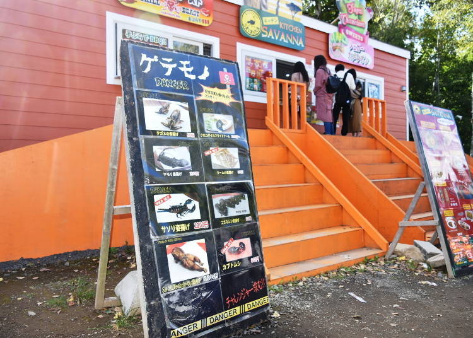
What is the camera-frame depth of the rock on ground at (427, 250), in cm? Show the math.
Edge pixels: (413, 241), (441, 253)
True size across the view ≈ 40.9 cm
Size in the image = √((441 − 413)² + (253 − 241)²) = 30 px
Focal length ≈ 360 px
Depth = focal length × true size / size in the image = 360 × 40.9 / 30 = 490.8 cm
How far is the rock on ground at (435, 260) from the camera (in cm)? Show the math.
Edge pixels: (426, 261), (444, 261)
True size across the view ≈ 23.3 cm
Size in the image = 444 − 426 = 18 px
Depth = focal length × true size / size in the image = 360 × 23.3 / 18 = 466.0 cm
